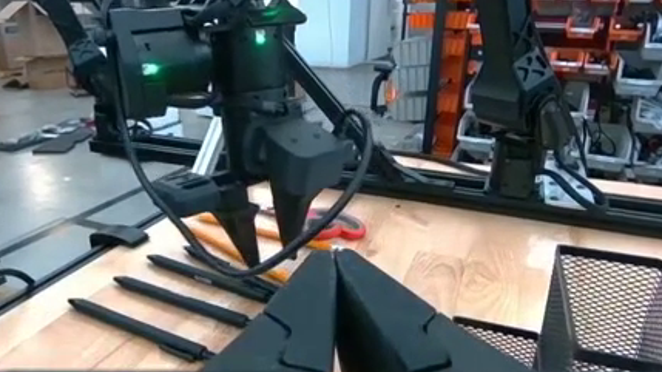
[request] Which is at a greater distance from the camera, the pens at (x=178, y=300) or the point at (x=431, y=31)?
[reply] the point at (x=431, y=31)
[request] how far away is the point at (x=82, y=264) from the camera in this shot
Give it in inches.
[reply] 17.7 in
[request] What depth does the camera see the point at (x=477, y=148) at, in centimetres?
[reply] 203.9 cm
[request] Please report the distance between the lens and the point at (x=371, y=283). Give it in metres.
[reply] 0.086 m
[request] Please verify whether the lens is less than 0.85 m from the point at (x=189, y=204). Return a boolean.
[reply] true
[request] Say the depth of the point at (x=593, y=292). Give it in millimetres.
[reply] 278 mm
